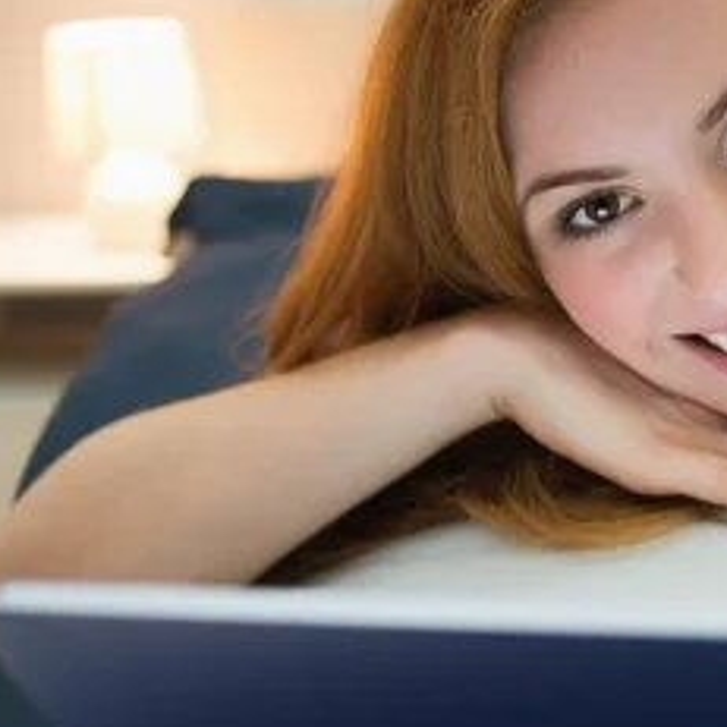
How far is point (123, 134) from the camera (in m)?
2.523
